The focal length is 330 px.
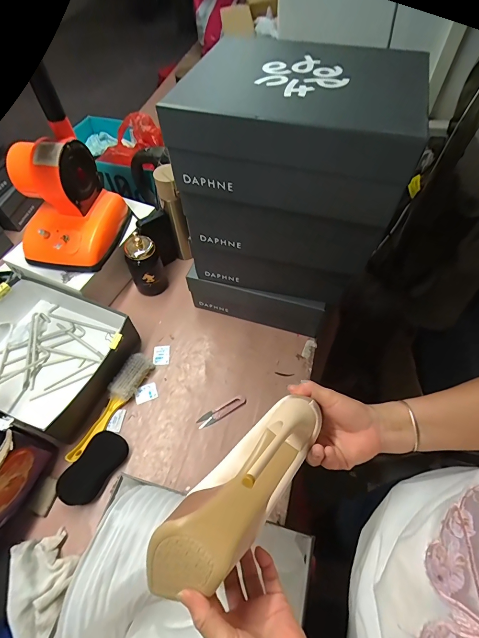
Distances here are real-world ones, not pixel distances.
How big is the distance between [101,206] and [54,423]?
460 mm

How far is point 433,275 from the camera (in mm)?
778

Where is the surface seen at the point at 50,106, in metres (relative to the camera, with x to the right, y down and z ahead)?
(-0.349, -0.391, 0.600)

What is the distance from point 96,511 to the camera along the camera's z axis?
556 mm

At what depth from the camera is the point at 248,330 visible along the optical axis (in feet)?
2.471

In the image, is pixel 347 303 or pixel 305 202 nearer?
pixel 305 202

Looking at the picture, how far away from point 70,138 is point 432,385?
3.852 ft

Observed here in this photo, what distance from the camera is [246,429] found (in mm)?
639

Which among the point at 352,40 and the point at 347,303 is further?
the point at 347,303

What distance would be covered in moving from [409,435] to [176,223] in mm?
641

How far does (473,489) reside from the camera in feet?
0.840

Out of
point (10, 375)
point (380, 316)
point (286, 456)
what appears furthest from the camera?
point (380, 316)

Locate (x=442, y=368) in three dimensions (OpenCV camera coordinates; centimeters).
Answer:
(62.1, 15.0, 99.4)

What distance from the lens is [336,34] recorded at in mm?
603

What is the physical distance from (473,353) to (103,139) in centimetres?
127.3

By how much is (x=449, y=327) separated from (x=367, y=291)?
244 millimetres

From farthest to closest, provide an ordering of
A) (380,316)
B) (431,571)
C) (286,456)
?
(380,316) → (286,456) → (431,571)

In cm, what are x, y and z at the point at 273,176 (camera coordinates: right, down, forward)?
(4.2, -17.8, 40.6)

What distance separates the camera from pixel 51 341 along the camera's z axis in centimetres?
73.6

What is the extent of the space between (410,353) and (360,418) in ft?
2.371

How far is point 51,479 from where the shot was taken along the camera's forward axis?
0.589m

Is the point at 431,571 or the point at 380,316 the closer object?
the point at 431,571

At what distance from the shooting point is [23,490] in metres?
0.548
